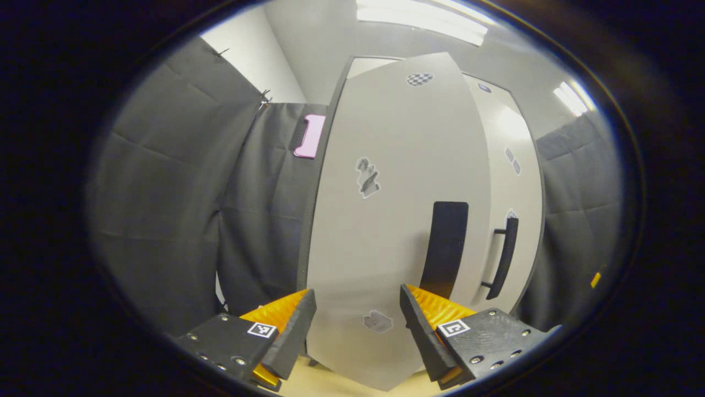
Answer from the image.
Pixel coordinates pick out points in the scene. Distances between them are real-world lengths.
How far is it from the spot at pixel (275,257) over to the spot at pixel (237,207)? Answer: approximately 35.3 cm
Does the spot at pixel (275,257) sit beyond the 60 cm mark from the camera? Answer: yes
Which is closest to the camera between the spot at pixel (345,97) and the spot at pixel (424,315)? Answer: the spot at pixel (424,315)
